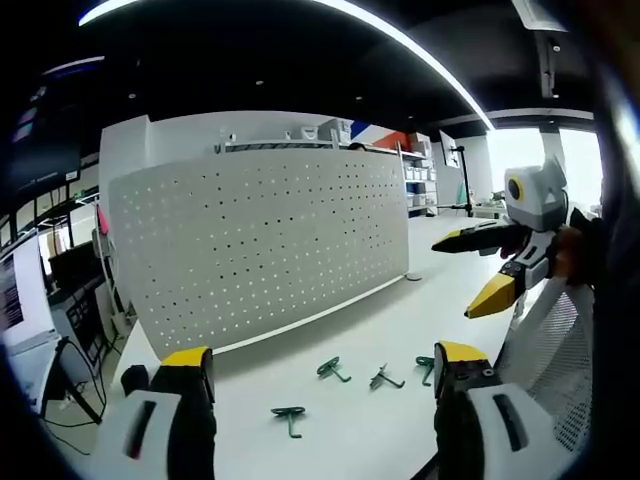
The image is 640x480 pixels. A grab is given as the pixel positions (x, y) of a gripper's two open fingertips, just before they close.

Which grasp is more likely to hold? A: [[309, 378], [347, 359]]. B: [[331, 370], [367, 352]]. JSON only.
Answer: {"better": "A", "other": "finger_hits_object"}

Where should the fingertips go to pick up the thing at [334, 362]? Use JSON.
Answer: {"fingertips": [[313, 386], [347, 354]]}

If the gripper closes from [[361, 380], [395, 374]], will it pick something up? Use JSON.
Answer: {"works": true}

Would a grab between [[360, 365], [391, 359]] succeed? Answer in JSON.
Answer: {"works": false, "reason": "misses"}

